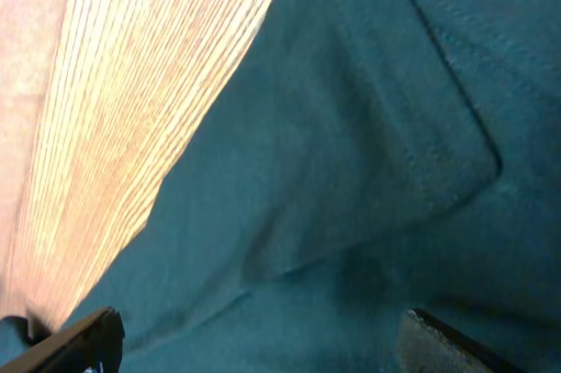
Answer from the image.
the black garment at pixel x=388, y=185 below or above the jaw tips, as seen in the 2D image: above
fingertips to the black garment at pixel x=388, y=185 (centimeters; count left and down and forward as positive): (-4.3, -2.5, +3.7)
